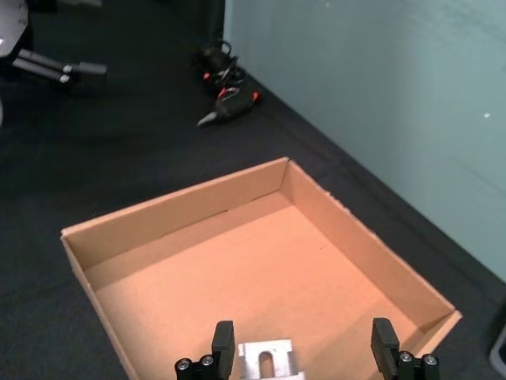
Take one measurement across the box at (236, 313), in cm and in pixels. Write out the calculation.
True size ≈ 21.3 cm
Edges: (117, 353), (402, 259)
Size in the image = √((402 − 117)² + (353 − 259)²) = 300 px
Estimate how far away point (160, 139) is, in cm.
37.7
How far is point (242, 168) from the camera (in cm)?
37.6
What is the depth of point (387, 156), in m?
0.720
